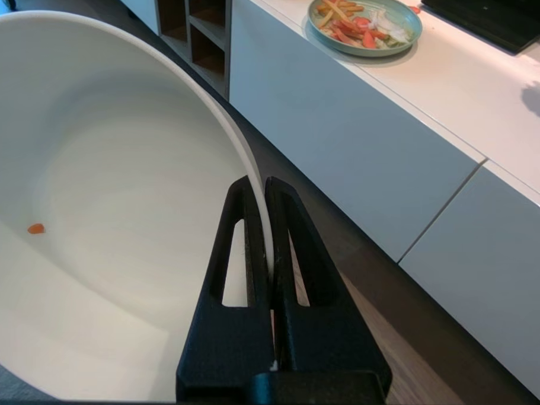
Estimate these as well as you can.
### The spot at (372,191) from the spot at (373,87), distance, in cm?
20.5 centimeters.

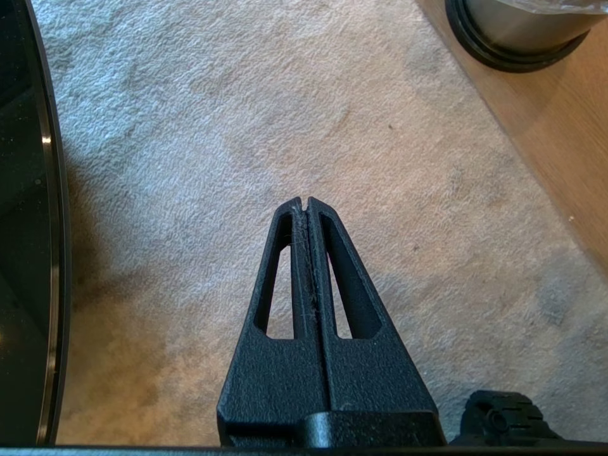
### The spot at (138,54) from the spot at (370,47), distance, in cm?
36.0 centimeters.

